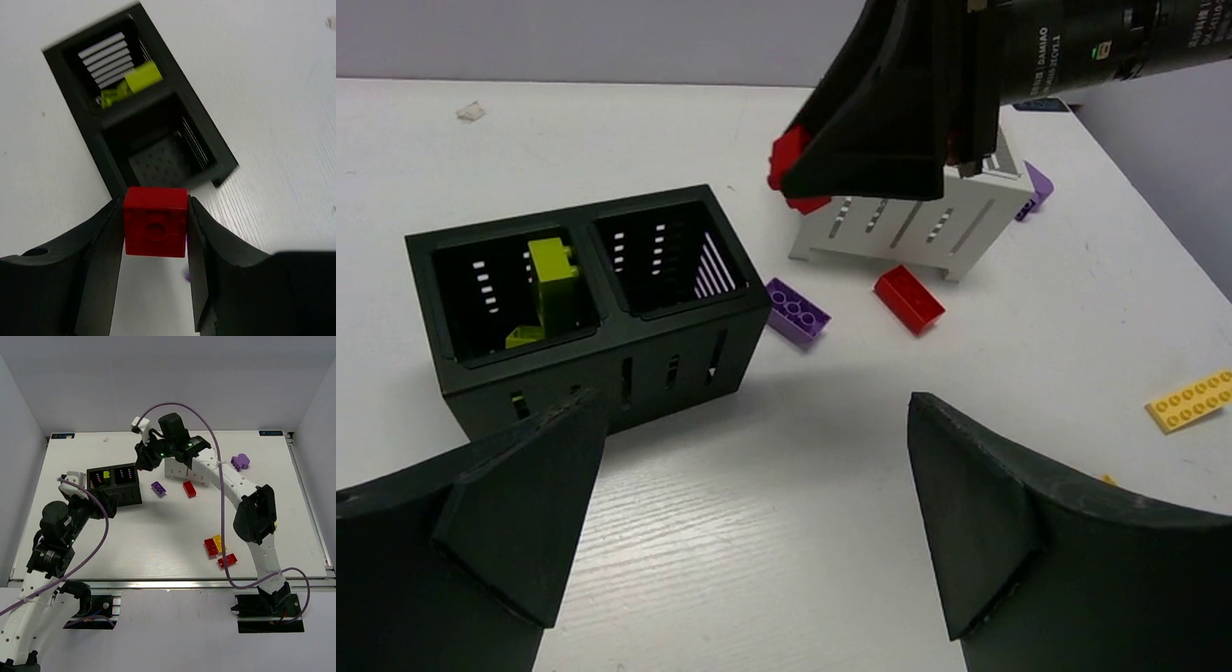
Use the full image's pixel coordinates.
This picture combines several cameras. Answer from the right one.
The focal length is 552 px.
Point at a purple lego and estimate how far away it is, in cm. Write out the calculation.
Position in the image: (797, 310)
Opposite edges: (778, 331), (802, 297)
Size in pixels = sqrt((802 - 778)**2 + (331 - 297)**2) = 42 px
Actual size ~ 3.8 cm
Distance = focal length * actual size / size in pixels = 552 * 3.8 / 42 = 49.9 cm
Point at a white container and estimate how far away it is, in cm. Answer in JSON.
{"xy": [896, 231], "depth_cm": 51.5}
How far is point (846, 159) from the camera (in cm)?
26.3
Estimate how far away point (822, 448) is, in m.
0.446
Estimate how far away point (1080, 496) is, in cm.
7.6
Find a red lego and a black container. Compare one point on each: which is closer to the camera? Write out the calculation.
Red lego: pixel (908, 297), depth ~ 52.9 cm
Black container: pixel (603, 351), depth ~ 30.3 cm
Depths: 30.3 < 52.9
Closer: black container
